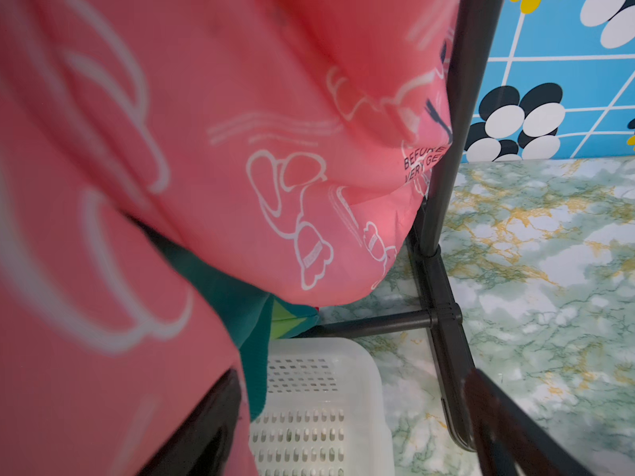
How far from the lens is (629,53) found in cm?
28.7

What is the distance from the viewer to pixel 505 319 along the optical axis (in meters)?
0.30

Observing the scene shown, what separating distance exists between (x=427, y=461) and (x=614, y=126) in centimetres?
51.4

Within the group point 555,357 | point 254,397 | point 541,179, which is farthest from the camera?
point 541,179

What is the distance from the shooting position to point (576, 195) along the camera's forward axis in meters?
0.36

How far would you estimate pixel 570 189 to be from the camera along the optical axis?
36.8 cm

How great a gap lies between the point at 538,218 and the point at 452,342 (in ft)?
0.78

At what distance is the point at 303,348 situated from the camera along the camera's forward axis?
0.24m

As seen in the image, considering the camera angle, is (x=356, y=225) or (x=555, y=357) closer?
(x=356, y=225)

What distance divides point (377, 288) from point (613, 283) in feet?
0.95

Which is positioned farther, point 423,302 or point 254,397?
point 423,302

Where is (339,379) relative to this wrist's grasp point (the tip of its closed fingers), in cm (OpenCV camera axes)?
(1.3, 8.3, 17.2)

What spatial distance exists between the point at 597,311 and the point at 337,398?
0.32 meters

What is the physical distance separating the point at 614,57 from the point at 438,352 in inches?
16.26

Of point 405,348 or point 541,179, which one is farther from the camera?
point 541,179

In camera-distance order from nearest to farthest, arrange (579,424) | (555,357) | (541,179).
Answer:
(579,424) < (555,357) < (541,179)

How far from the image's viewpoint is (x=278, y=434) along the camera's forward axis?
0.981 ft

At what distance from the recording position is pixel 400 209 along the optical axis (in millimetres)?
177

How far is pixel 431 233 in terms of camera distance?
292 mm

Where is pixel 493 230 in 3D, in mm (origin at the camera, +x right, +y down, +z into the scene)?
(258, -11, 363)

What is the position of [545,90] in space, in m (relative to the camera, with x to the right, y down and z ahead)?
(0.323, -0.195, 0.339)

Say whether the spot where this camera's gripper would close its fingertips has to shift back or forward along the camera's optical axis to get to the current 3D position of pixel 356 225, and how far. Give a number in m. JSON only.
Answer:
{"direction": "forward", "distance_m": 0.057}

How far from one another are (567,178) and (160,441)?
0.55 m

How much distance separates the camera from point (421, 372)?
11.61 inches

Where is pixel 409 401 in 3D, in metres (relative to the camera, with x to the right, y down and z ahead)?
(0.103, 0.167, 0.284)

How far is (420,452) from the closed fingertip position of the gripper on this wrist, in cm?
24.5

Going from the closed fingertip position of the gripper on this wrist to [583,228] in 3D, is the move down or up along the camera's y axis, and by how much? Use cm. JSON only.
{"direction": "up", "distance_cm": 6.1}
